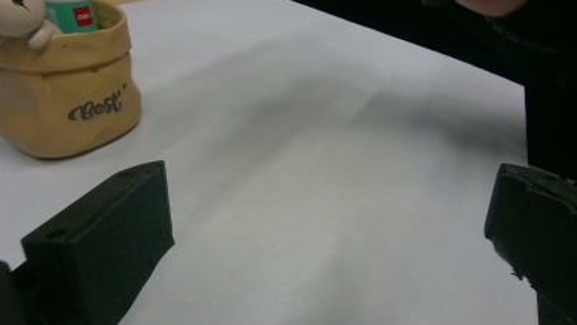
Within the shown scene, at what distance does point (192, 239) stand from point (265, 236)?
1.60 inches

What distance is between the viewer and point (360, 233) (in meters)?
0.202

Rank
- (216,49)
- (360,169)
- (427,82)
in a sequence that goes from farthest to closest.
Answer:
(427,82)
(216,49)
(360,169)

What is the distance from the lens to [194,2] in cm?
46.8

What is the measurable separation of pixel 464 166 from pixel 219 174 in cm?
20.7

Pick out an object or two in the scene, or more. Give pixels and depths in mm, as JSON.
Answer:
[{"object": "pot", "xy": [58, 104], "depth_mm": 183}]

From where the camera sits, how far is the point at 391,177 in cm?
24.8

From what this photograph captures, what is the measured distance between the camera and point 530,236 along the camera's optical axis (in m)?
0.070

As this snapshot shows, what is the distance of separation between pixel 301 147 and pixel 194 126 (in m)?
0.086

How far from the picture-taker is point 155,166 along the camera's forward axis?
0.275 feet

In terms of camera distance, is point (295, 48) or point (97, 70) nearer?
point (97, 70)

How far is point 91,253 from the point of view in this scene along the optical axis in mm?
60

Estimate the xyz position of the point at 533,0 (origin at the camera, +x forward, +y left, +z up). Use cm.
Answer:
(22.4, -17.5, 11.6)

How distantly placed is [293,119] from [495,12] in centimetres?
17.3

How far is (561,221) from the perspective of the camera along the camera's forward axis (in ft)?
0.208

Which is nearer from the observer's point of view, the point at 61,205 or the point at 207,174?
the point at 61,205

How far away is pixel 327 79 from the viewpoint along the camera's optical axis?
0.355 meters

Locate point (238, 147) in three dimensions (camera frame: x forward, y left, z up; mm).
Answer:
(246, 37, 11)
